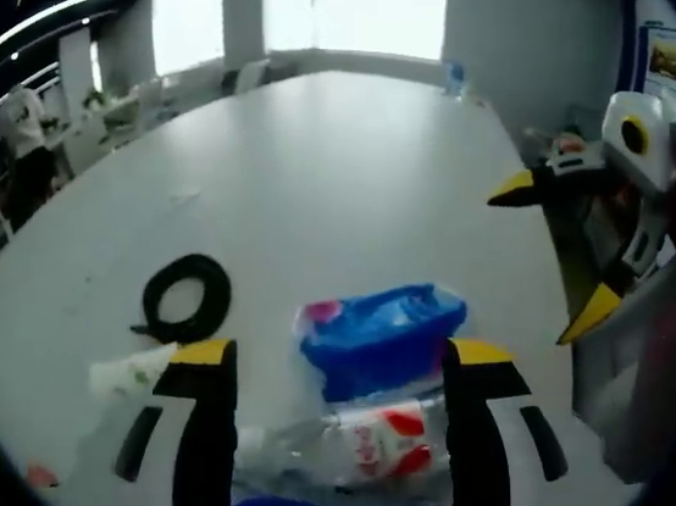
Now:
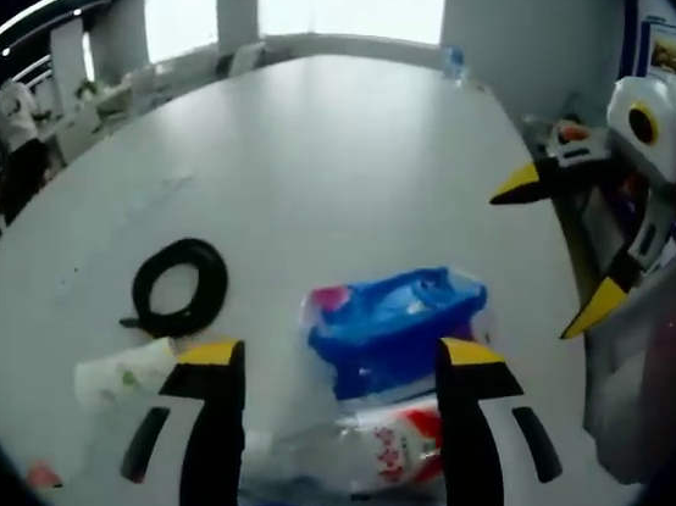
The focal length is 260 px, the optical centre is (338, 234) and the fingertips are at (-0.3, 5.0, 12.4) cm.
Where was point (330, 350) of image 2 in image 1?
[320, 357]
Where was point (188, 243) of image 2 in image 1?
[194, 259]
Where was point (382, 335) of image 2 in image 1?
[368, 344]
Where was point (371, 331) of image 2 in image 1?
[359, 340]
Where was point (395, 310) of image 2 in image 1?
[382, 322]
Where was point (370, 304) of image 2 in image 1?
[360, 317]
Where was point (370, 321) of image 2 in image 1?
[358, 332]
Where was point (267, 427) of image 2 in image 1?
[261, 424]
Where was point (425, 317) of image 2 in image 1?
[408, 329]
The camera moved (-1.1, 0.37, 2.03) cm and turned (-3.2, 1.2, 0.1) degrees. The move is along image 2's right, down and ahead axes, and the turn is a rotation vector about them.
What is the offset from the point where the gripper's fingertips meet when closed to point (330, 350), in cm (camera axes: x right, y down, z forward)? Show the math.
Match in image 1: (320, 357)
Lens distortion: small
Without the rotation = (320, 357) rotated by (3.2, -1.2, -0.1) degrees = (315, 340)
Disparity in x = 315 - 330 = -15 px
Pixels from centre = 315 - 338 = -23 px
Depth = (focal length * move right - pixels from centre * move ahead) / disparity = (260 * (-1.1) - (-23) * 2.03) / (-15) = (-286 - (-46.69)) / (-15) = -239.31 / (-15) = 16.0 cm
Right of the camera ≈ -0.5 cm
Down from the camera ≈ 7.7 cm
Offset = (right, down, depth) - fingertips = (-0.5, 7.7, 16.0) - (-0.3, 5.0, 12.4) = (-0.2, 2.7, 3.6) cm
Between the fingers? no
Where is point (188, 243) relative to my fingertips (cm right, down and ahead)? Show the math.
Match in image 1: (194, 259)
Lens distortion: too large to triangulate
Depth ≈ 24.1 cm
Right of the camera ≈ -15.8 cm
Down from the camera ≈ 1.0 cm
Offset = (right, down, depth) - fingertips = (-15.8, 1.0, 24.1) - (-0.3, 5.0, 12.4) = (-15.5, -4.0, 11.7) cm
Between the fingers? no
